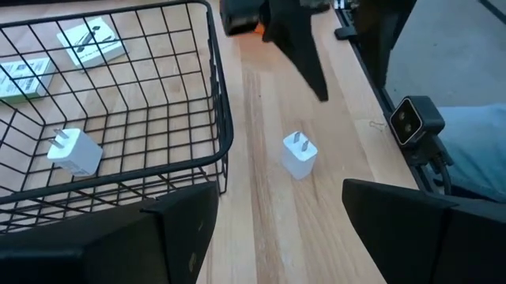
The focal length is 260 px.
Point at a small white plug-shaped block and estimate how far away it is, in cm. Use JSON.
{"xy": [299, 155], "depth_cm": 26.0}
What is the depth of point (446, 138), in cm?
50.3
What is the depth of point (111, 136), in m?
0.334
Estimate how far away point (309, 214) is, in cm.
26.6
